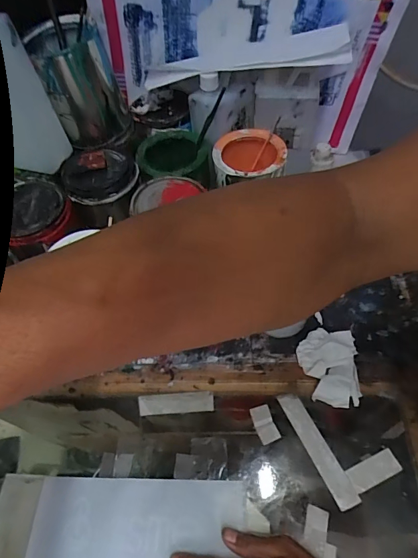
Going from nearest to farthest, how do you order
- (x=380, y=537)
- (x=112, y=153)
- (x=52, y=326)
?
1. (x=52, y=326)
2. (x=380, y=537)
3. (x=112, y=153)

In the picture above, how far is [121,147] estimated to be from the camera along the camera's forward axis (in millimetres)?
623

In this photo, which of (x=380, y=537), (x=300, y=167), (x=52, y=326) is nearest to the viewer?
(x=52, y=326)

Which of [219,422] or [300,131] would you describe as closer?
[219,422]

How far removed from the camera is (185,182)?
0.549 meters

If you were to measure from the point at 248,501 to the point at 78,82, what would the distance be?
1.953 ft

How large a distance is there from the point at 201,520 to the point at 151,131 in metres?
0.583

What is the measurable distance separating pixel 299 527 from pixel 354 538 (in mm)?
60

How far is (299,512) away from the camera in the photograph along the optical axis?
441mm

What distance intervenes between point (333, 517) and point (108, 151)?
57.7 centimetres

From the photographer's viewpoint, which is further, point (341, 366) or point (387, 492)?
point (341, 366)

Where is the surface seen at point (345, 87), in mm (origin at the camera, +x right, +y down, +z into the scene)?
(250, -348, 693)

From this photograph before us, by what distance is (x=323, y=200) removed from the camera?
0.204m

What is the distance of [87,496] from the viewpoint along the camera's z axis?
46.2 centimetres

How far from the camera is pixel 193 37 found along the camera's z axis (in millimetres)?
637

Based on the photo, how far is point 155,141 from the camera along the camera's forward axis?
653 mm

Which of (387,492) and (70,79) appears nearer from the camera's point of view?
(387,492)

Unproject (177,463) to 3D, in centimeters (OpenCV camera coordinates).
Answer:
(-3.9, 23.0, 47.6)

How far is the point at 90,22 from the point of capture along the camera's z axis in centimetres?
54.5

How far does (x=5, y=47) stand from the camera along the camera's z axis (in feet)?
1.557

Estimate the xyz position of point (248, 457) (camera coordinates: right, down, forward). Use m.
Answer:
(0.049, 0.224, 0.480)

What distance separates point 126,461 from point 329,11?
28.13 inches

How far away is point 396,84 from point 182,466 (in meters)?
0.832
